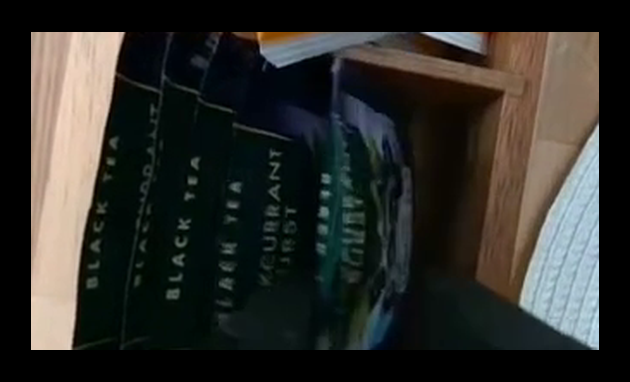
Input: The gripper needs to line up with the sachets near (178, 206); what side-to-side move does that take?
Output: I'd say 0.036 m to the left.
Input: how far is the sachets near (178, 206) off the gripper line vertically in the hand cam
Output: 0.021 m up in the wrist view.
